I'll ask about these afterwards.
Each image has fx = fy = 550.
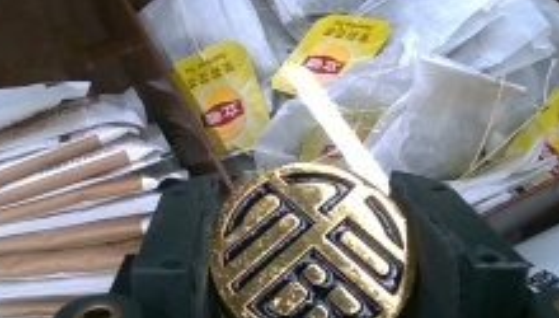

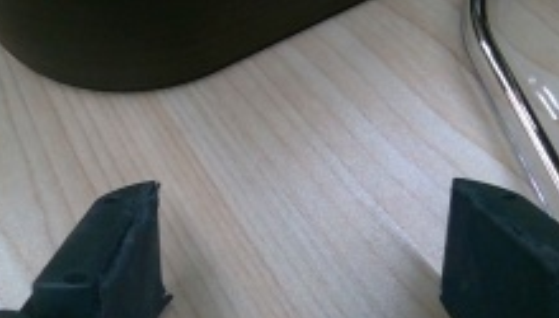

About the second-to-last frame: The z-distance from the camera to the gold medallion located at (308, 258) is 8.6 centimeters.
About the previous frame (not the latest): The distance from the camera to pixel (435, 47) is 15.6 centimeters.
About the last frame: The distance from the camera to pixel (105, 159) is 12.1 centimeters.
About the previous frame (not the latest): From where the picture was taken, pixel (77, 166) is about 14.5 centimeters away.
